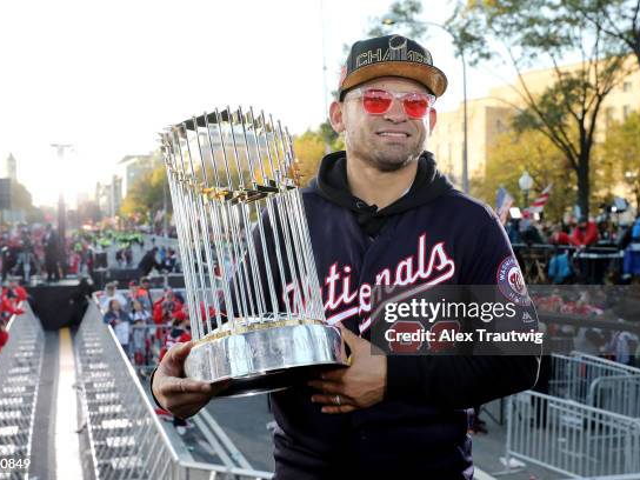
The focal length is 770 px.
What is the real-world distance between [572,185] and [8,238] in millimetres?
36019

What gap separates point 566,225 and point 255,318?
2282 cm

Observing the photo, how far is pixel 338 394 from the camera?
77.4 inches

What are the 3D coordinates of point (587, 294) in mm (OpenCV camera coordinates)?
(5270, 1077, 15333)

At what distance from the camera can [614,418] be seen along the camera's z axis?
816 cm

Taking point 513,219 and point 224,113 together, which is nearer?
point 224,113

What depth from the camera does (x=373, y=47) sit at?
221cm

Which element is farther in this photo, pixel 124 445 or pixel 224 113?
pixel 124 445

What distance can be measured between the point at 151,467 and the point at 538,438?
234 inches

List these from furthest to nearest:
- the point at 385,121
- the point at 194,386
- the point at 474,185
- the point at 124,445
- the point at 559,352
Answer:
1. the point at 474,185
2. the point at 559,352
3. the point at 124,445
4. the point at 385,121
5. the point at 194,386

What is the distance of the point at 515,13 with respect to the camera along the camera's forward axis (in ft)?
80.8

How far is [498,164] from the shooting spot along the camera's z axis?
6340 cm

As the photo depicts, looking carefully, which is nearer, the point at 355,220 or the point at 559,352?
the point at 355,220

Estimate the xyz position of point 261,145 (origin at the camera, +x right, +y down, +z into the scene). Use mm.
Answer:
(-155, -253, 2062)

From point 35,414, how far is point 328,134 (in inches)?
676

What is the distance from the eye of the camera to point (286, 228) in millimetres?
2110

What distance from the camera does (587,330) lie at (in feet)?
40.3

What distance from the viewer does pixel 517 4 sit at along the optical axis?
2445 centimetres

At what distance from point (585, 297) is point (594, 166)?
41.2 m

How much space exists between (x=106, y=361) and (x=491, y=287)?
10.2 metres

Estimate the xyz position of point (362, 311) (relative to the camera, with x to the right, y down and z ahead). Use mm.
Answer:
(120, 199, 2171)

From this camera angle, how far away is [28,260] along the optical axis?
104 ft

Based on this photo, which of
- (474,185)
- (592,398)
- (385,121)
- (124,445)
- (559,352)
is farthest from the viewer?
(474,185)
